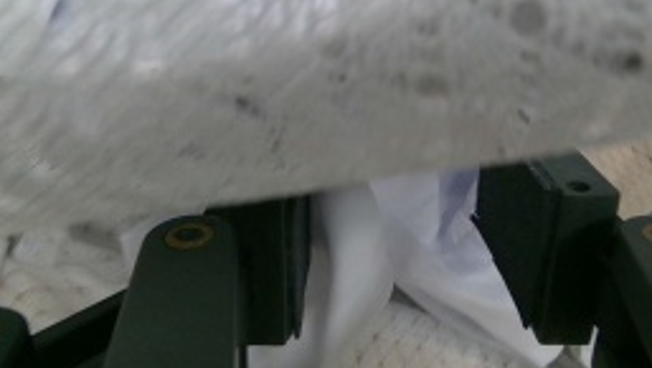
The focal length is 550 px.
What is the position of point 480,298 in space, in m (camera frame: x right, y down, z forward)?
(0.041, 0.030, 0.146)

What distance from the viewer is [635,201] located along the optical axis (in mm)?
194

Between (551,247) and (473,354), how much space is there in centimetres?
9.3

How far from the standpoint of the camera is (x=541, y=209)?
0.260 ft

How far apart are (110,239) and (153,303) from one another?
0.296 ft

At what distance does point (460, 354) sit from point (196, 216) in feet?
0.361

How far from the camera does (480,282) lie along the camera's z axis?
0.147 metres

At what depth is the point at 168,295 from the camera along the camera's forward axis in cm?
6.2

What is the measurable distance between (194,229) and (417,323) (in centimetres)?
10.1

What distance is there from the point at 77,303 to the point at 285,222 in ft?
0.247

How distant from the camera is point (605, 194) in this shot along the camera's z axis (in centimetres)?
7.5

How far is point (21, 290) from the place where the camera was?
13.0 centimetres

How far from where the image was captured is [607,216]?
7.6 centimetres

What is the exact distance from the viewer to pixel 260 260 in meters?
0.082

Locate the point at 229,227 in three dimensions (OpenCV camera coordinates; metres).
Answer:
(-0.013, 0.006, 0.077)

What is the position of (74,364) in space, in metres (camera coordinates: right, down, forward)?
(-0.030, 0.021, 0.069)

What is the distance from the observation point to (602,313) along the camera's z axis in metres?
0.077
